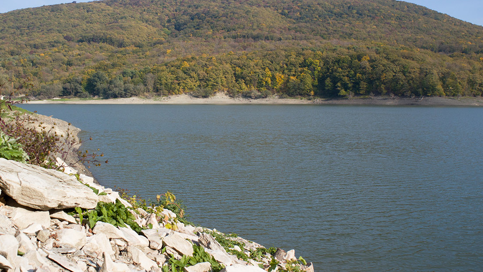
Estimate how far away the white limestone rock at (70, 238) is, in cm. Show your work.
Edges: (55, 236), (86, 241)
Physical size ~ 35.0 cm
Apparent size = sqrt((86 - 55)**2 + (241 - 236)**2) = 31 px
Focal length ~ 370 px
Distance = focal length * physical size / apparent size = 370 * 35.0 / 31 = 417.7 cm
